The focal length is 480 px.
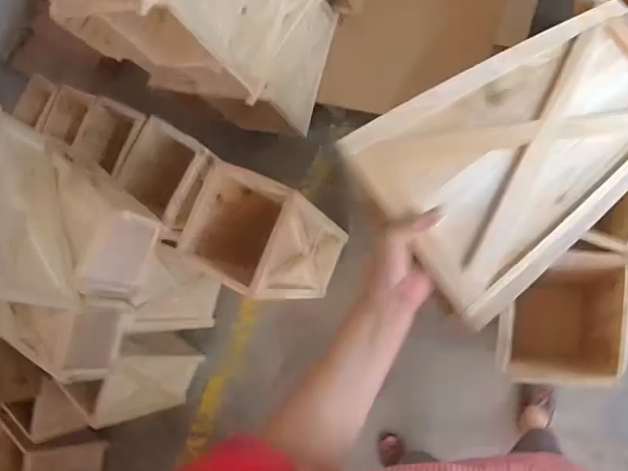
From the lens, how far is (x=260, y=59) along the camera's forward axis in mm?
1146

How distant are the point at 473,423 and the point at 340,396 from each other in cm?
82.2

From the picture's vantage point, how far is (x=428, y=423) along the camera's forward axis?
3.790ft

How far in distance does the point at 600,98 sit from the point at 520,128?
0.12 meters

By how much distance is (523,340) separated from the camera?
4.006ft

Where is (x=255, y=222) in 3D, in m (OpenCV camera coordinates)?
(-0.155, -0.033, 1.252)

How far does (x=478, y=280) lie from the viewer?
483 mm

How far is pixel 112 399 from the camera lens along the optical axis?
1.10 m

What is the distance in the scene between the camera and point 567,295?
45.03 inches

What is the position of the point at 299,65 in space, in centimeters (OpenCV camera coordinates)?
(-5.4, -47.6, 130.6)

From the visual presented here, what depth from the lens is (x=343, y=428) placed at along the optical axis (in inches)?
17.01

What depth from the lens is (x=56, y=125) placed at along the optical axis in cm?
134.3

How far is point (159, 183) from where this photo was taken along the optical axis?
118.2 cm

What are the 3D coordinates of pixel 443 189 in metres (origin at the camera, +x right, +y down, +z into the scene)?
(0.136, -0.048, 0.494)
